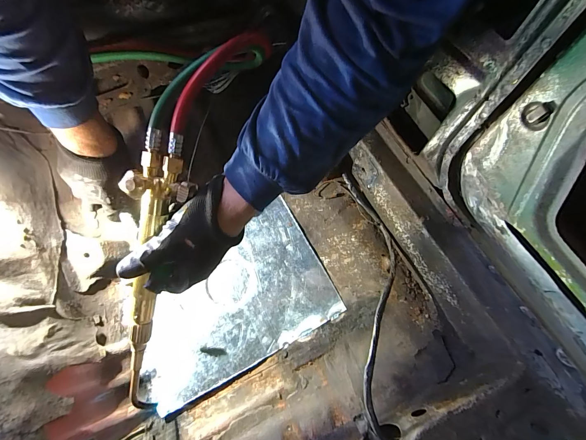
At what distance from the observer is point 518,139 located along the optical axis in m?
0.270

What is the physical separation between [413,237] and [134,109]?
0.541 meters

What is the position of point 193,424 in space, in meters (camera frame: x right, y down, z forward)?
(-0.143, 0.292, 0.419)

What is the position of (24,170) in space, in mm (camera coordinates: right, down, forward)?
(-435, -81, 474)

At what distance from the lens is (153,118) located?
30.4 centimetres

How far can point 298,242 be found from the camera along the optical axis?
526mm

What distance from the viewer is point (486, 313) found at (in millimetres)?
367

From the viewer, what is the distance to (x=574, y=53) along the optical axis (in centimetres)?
20.9

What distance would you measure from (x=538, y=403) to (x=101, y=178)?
0.620 metres

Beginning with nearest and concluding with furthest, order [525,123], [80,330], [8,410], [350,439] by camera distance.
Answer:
[525,123] < [8,410] < [350,439] < [80,330]

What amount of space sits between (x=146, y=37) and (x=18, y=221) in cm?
38.0

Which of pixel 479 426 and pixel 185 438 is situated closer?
pixel 479 426

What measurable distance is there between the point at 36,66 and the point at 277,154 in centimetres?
26.5

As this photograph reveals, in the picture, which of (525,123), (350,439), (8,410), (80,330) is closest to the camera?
(525,123)

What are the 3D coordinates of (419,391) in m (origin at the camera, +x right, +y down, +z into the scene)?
(0.169, 0.229, 0.390)

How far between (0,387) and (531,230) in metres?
0.576

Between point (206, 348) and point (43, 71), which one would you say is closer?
point (43, 71)

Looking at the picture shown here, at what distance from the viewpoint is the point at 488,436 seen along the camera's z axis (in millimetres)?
314

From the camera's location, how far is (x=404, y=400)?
0.389m

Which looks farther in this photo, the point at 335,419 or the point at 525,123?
the point at 335,419

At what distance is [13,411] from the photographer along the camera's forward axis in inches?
11.88

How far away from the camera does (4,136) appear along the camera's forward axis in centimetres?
48.0

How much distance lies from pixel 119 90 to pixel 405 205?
0.564 m
